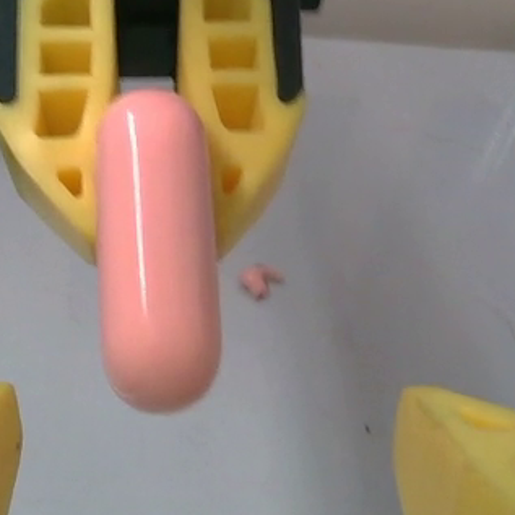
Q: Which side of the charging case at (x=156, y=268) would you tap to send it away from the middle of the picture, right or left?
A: right
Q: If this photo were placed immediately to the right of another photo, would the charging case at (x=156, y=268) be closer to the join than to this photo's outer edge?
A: yes
